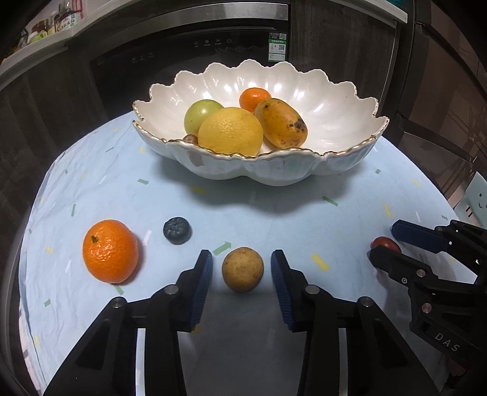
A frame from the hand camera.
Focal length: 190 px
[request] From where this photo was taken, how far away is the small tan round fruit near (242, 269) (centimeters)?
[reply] 10.3 cm
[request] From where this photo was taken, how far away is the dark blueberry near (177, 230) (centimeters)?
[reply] 13.1 cm
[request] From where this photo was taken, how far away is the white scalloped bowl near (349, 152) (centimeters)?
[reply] 10.2 cm
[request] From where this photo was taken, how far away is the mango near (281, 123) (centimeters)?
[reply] 15.4 cm
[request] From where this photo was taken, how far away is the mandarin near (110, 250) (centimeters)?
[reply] 9.8 cm
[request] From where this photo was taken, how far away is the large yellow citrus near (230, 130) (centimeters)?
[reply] 13.2 cm
